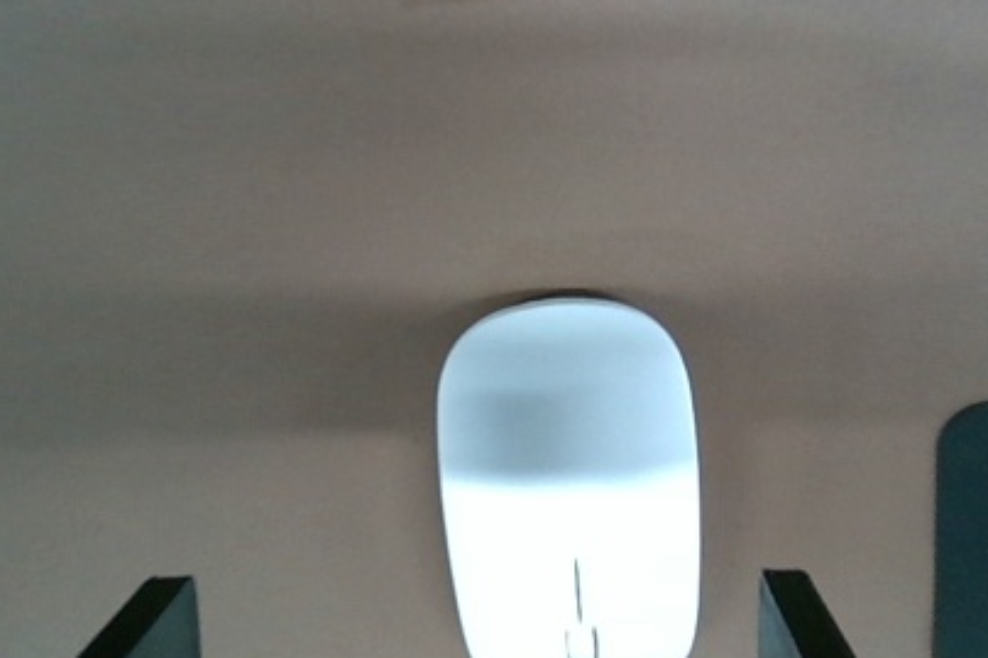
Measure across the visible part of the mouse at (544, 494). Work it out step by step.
Actual size ≈ 5.9 cm
Edge pixels: (441, 494), (698, 494)
Size in pixels = 698 − 441 = 257 px
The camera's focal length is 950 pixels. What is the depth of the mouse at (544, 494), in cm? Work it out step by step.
Depth = focal length × actual size ÷ size in pixels = 950 × 5.9 ÷ 257 = 21.8 cm
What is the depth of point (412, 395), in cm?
22.4
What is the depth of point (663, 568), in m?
0.224
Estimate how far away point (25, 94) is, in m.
0.193
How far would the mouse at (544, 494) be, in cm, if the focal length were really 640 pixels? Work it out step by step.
Depth = focal length × actual size ÷ size in pixels = 640 × 5.9 ÷ 257 = 14.7 cm
